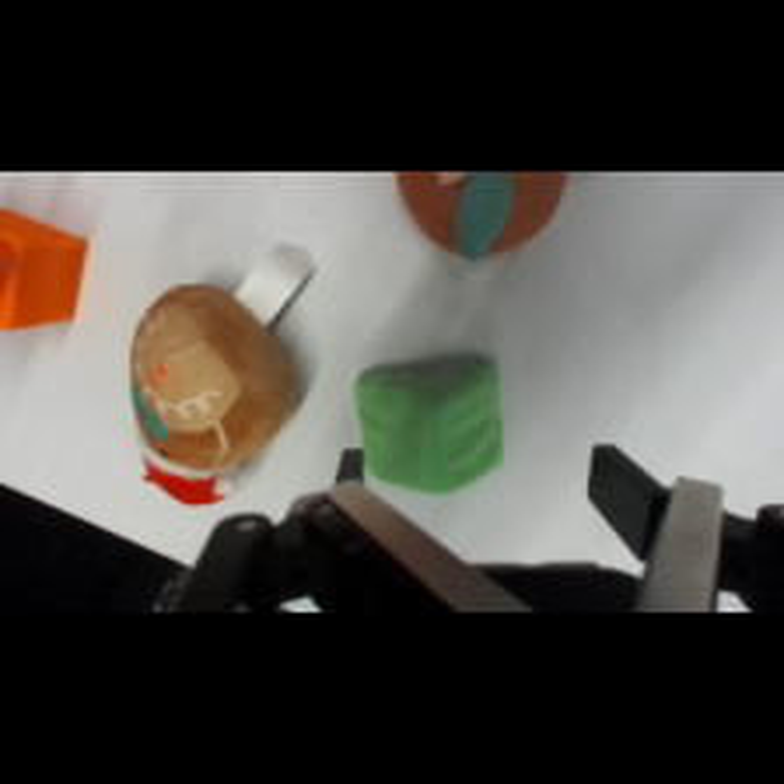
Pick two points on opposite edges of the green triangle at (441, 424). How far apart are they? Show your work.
Actual span ≈ 9.2 cm
Opposite edges: (361, 436), (499, 416)
Span in the image = √((499 − 361)² + (436 − 416)²) = 139 px
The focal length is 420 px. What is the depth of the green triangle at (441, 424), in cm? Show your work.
Depth = focal length × actual span ÷ span in the image = 420 × 9.2 ÷ 139 = 27.8 cm
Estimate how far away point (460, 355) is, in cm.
29.0
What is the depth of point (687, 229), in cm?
26.6
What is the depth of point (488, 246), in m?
0.204
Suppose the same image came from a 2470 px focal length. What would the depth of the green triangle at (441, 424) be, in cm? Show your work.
Depth = focal length × actual span ÷ span in the image = 2470 × 9.2 ÷ 139 = 163.5 cm
